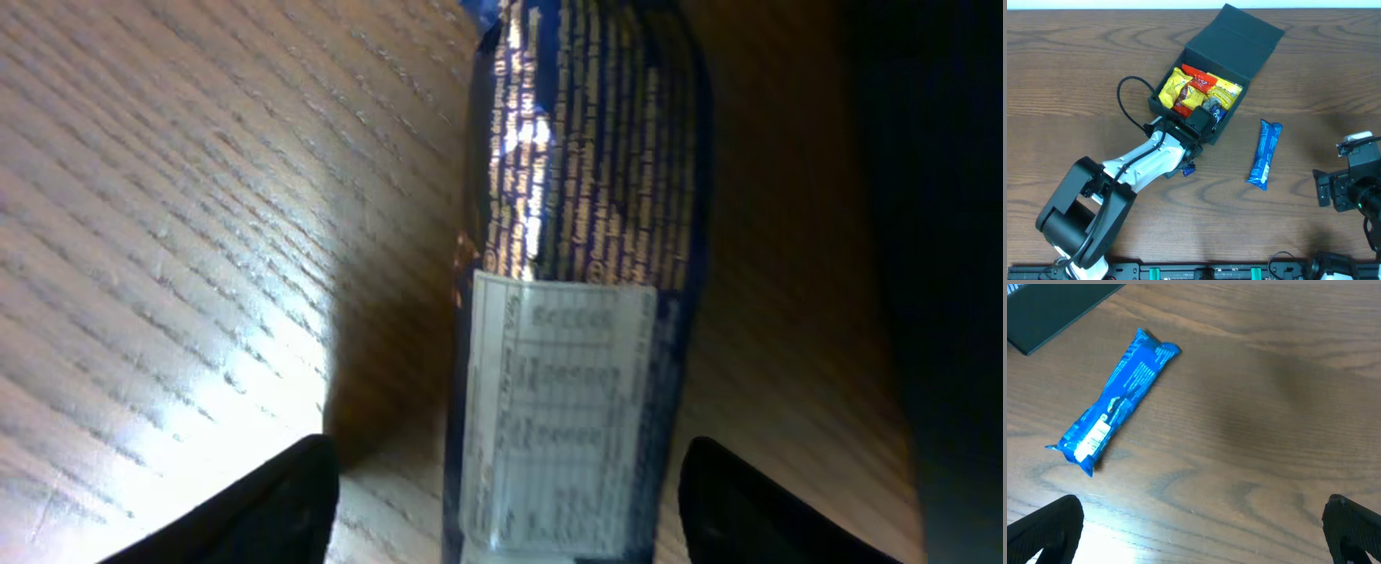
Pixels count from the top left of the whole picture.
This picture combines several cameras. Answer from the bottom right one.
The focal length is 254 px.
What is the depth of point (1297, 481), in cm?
31.3
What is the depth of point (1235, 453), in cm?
31.4
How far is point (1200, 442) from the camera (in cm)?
31.3
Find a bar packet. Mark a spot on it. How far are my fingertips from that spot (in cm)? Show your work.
Where the fingertips would meet: pixel (1199, 515), depth ≈ 9.5 cm
Bar packet: pixel (1113, 401), depth ≈ 27.4 cm
Forward = object depth - fingertip depth = 27.4 - 9.5 = 17.9 cm
Right of the fingertips ≈ -9.3 cm
Down from the fingertips ≈ -5.9 cm
Straight-line distance = √(forward² + right² + down²) = √(17.9² + (-9.3)² + (-5.9)²) = 21.0 cm
